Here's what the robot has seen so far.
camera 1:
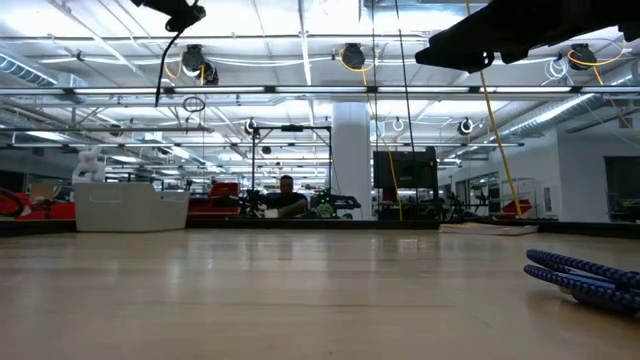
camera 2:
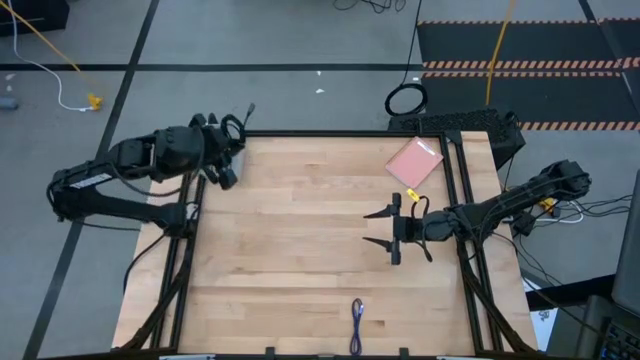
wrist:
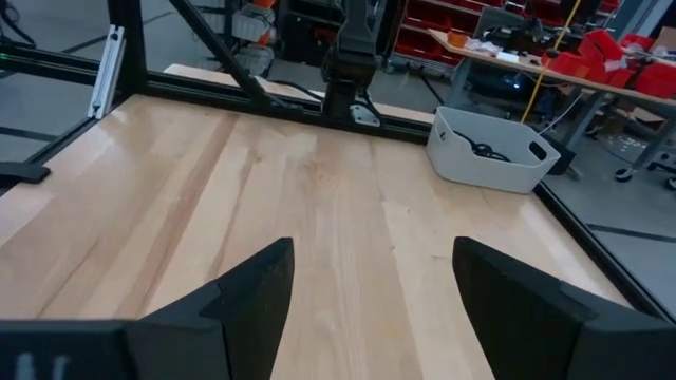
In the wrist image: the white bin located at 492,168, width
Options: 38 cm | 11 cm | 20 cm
20 cm
